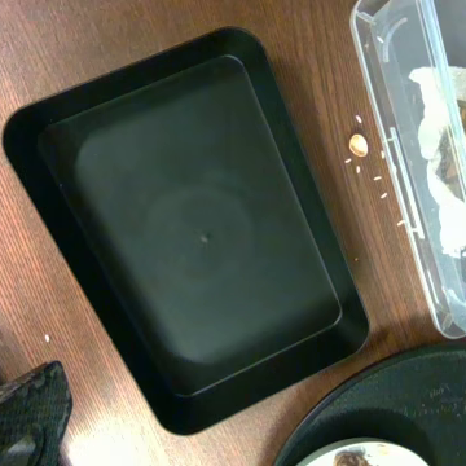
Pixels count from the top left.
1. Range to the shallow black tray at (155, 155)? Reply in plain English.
It's roughly 32.8 centimeters from the lens.
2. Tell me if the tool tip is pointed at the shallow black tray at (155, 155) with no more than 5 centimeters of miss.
no
